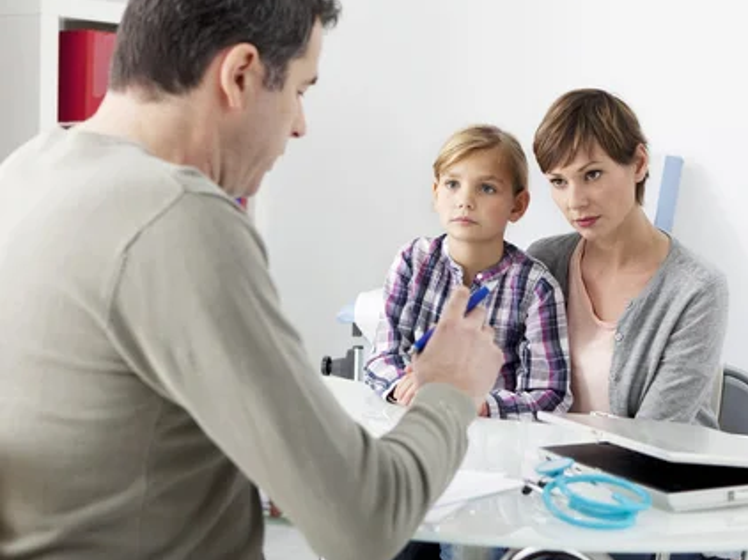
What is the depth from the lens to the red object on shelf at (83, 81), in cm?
355.3
